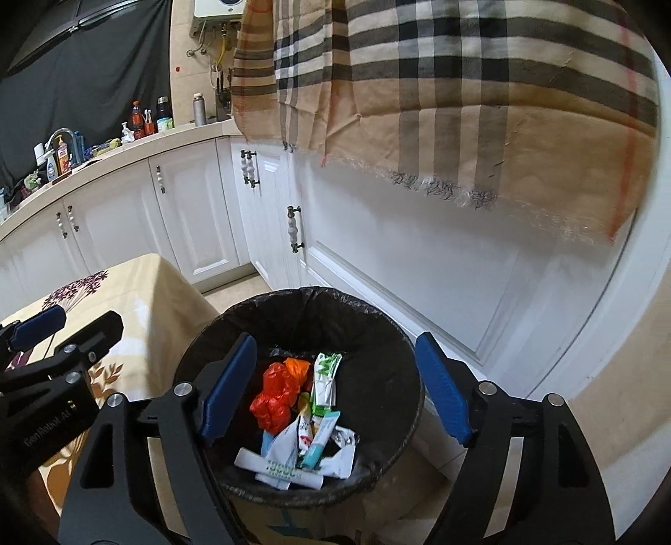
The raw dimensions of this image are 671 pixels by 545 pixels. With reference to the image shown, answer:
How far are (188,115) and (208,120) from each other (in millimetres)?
139

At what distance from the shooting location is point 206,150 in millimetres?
873

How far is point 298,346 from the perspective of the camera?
0.376 metres

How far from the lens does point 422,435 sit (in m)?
0.487

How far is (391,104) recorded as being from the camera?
206 millimetres

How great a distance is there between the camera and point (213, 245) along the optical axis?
1101mm

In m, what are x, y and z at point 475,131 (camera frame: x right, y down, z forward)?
(0.108, -0.109, 0.160)

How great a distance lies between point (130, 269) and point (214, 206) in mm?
827

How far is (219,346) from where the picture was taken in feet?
0.992

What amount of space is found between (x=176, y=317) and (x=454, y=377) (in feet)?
1.088

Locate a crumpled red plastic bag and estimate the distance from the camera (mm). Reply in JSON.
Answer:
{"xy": [276, 393], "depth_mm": 289}

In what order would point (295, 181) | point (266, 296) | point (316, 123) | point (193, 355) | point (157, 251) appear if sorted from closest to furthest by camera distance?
1. point (193, 355)
2. point (316, 123)
3. point (266, 296)
4. point (295, 181)
5. point (157, 251)

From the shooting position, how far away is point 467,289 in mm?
277

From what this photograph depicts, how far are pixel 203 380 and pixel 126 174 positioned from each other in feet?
3.544

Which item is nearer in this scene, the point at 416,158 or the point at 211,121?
the point at 416,158

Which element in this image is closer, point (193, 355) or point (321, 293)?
point (193, 355)

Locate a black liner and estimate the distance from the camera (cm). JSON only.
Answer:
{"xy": [390, 336], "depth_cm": 29.2}

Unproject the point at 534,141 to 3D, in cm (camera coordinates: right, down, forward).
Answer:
(14.2, -9.3, 12.8)

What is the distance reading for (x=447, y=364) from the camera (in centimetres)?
8.8
